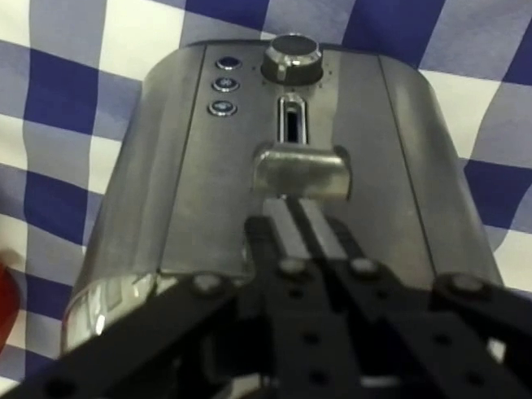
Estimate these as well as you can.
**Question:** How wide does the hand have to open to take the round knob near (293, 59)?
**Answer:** 2.4 centimetres.

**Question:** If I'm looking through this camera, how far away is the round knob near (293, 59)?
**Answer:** 24.9 centimetres.

